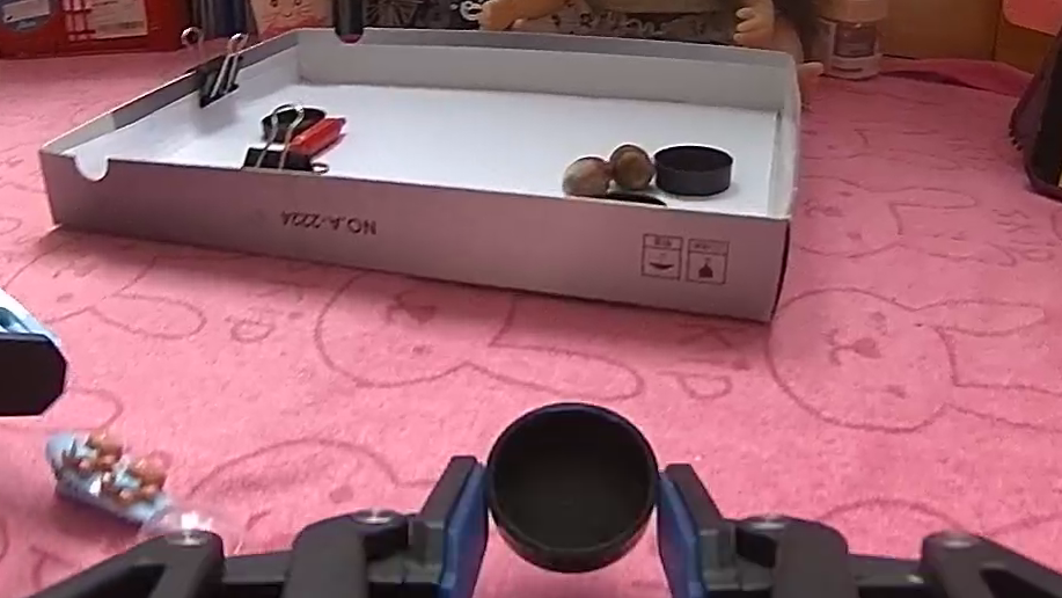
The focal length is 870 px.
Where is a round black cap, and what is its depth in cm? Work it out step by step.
Pixel: (572, 503)
Opposite edges: (572, 403), (572, 573)
Span in pixels = 573 - 403 = 170 px
Real span ~ 3.0 cm
Distance from the camera = focal length * real span / span in pixels = 870 * 3.0 / 170 = 15.4 cm
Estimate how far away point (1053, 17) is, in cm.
40.5
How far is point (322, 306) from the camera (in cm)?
27.3
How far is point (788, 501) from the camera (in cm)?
19.8
